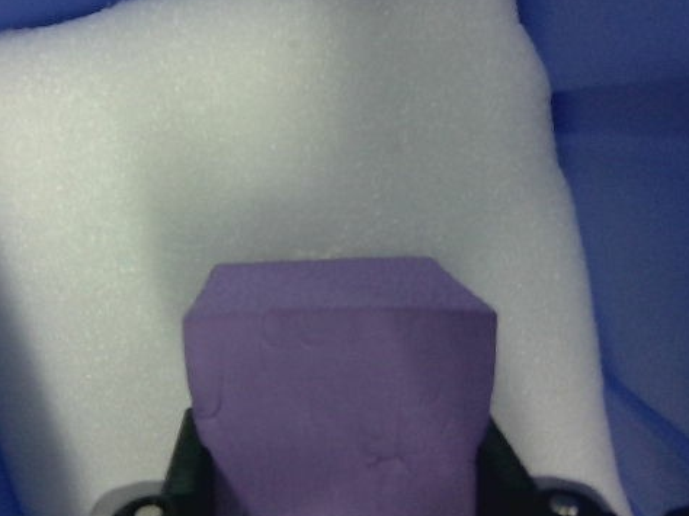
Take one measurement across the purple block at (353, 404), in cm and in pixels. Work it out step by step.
Actual size ≈ 5.6 cm
Opposite edges: (194, 404), (489, 404)
Size in pixels = 489 - 194 = 295 px
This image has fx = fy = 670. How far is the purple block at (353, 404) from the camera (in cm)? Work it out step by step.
Depth = focal length × actual size / size in pixels = 670 × 5.6 / 295 = 12.7 cm
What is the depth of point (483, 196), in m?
0.18
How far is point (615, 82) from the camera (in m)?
0.15
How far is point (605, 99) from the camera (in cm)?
15.5
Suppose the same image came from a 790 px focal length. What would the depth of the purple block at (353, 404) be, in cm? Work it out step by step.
Depth = focal length × actual size / size in pixels = 790 × 5.6 / 295 = 15.0 cm
